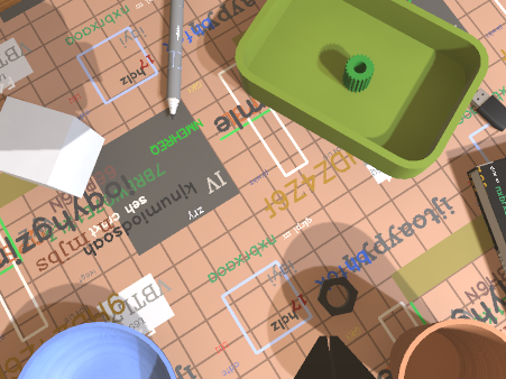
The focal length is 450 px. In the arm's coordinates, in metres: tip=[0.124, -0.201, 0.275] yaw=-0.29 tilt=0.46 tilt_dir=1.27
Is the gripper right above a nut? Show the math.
Nut: pixel (349, 301)
Going straight down, the gripper lands at: (309, 310)
Error right in the image ≈ 0.028 m
Error up in the image ≈ 0.007 m
Image right, in the arm's axes = (cos(yaw), sin(yaw)) = (cos(-0.29), sin(-0.29)) = (0.958, -0.286)
Image up, in the arm's axes = (-sin(yaw), cos(yaw)) = (0.286, 0.958)
Move = error right × image right + error up × image up = 0.028 × (0.958, -0.286) + 0.007 × (0.286, 0.958) = (0.029, -0.001) m
Target = tip + move = (0.124, -0.201) + (0.029, -0.001) = (0.153, -0.202) m
Length of the move = √(0.029² + (-0.001)²) = 0.029 m
Lined up (within 0.02 m)? 0.029 ≥ 0.02, so no
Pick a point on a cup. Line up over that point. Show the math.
Cup: pixel (459, 364)
Going straight down, the gripper lands at: (309, 310)
Error right in the image ≈ 0.106 m
Error up in the image ≈ -0.038 m
Image right, in the arm's axes = (cos(yaw), sin(yaw)) = (cos(-0.29), sin(-0.29)) = (0.958, -0.286)
Image up, in the arm's axes = (-sin(yaw), cos(yaw)) = (0.286, 0.958)
Move = error right × image right + error up × image up = 0.106 × (0.958, -0.286) + (-0.038) × (0.286, 0.958) = (0.091, -0.067) m
Target = tip + move = (0.124, -0.201) + (0.091, -0.067) = (0.215, -0.268) m
Length of the move = √(0.091² + (-0.067)²) = 0.113 m
Lined up to begin with (within 0.02 m)? 0.113 ≥ 0.02, so no
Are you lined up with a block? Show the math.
Block: pixel (43, 147)
Going straight down, the gripper lands at: (309, 310)
Error right in the image ≈ -0.180 m
Error up in the image ≈ 0.112 m
Image right, in the arm's axes = (cos(yaw), sin(yaw)) = (cos(-0.29), sin(-0.29)) = (0.958, -0.286)
Image up, in the arm's axes = (-sin(yaw), cos(yaw)) = (0.286, 0.958)
Move = error right × image right + error up × image up = -0.180 × (0.958, -0.286) + 0.112 × (0.286, 0.958) = (-0.140, 0.159) m
Target = tip + move = (0.124, -0.201) + (-0.140, 0.159) = (-0.016, -0.042) m
Length of the move = √((-0.140)² + 0.159²) = 0.212 m
Lined up (within 0.02 m)? 0.212 ≥ 0.02, so no
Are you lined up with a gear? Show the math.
Gear: pixel (355, 79)
Going straight down, the gripper lands at: (309, 310)
Error right in the image ≈ 0.036 m
Error up in the image ≈ 0.170 m
Image right, in the arm's axes = (cos(yaw), sin(yaw)) = (cos(-0.29), sin(-0.29)) = (0.958, -0.286)
Image up, in the arm's axes = (-sin(yaw), cos(yaw)) = (0.286, 0.958)
Move = error right × image right + error up × image up = 0.036 × (0.958, -0.286) + 0.170 × (0.286, 0.958) = (0.083, 0.153) m
Target = tip + move = (0.124, -0.201) + (0.083, 0.153) = (0.207, -0.048) m
Length of the move = √(0.083² + 0.153²) = 0.174 m
Lined up (within 0.02 m)? 0.174 ≥ 0.02, so no
